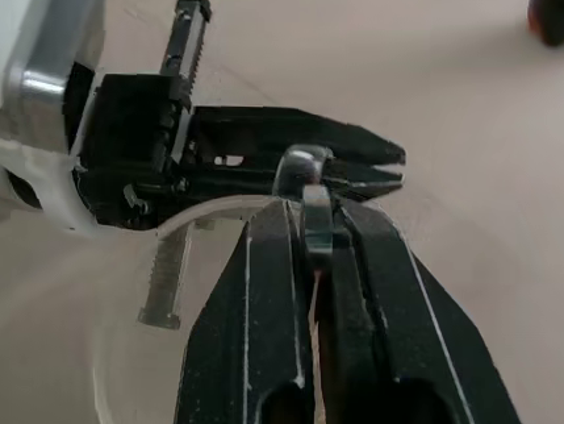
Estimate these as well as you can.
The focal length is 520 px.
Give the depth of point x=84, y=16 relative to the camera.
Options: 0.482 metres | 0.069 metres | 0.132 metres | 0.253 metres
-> 0.132 metres
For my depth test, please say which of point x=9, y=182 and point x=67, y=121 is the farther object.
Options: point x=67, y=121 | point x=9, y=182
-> point x=9, y=182
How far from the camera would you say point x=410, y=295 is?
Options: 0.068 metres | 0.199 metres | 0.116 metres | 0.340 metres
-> 0.068 metres
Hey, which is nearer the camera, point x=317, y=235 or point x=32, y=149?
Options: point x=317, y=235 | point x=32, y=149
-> point x=317, y=235
